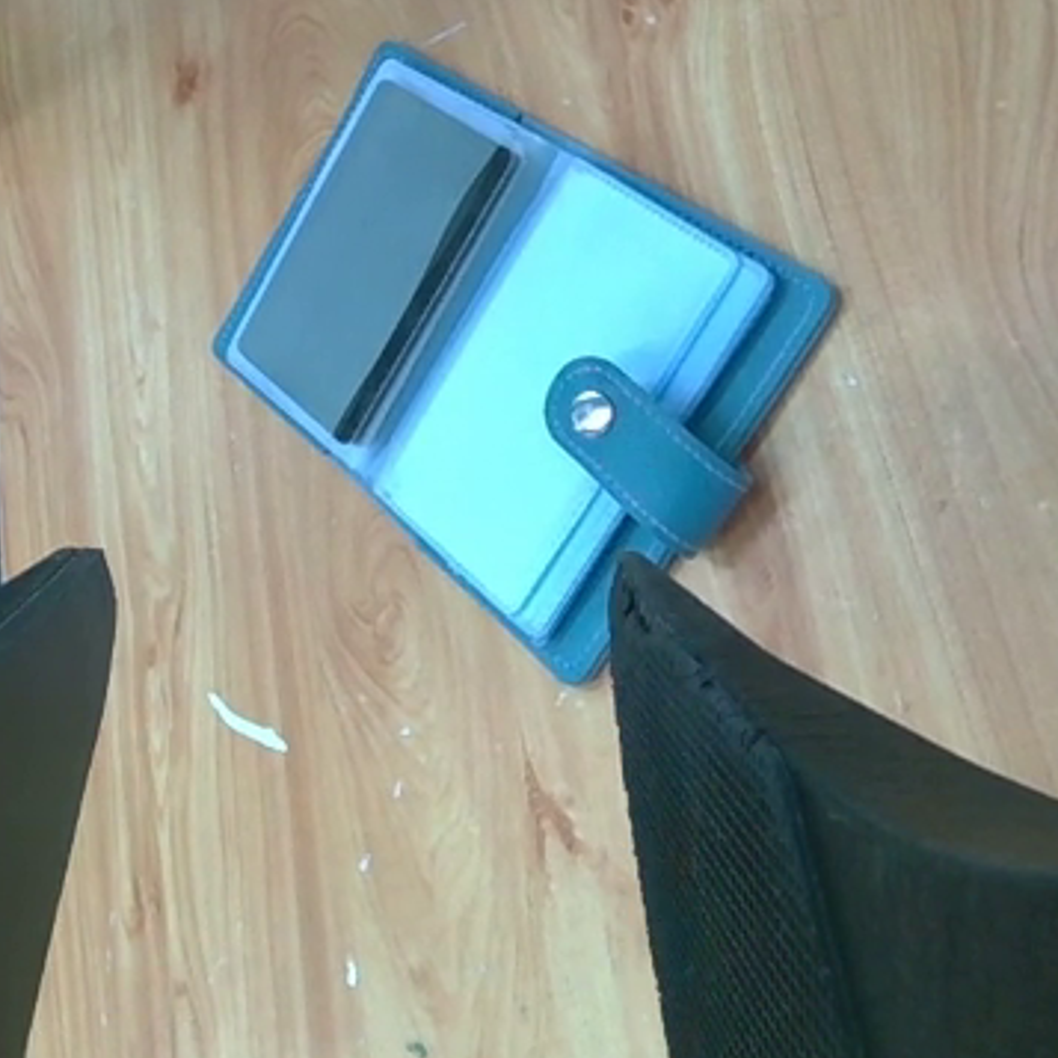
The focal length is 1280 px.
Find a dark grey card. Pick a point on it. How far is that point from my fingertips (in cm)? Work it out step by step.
Where the fingertips would meet: at (346, 581), depth ≈ 14.9 cm
Dark grey card: at (413, 182), depth ≈ 33.1 cm
Ahead = object depth − fingertip depth = 33.1 − 14.9 = 18.2 cm
Right of the fingertips ≈ 1.0 cm
Down from the fingertips ≈ -7.9 cm
Distance = √(ahead² + right² + down²) = √(18.2² + 1.0² + (-7.9)²) = 19.9 cm
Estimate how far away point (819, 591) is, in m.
0.258
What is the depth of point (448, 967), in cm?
29.7
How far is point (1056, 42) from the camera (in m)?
0.247
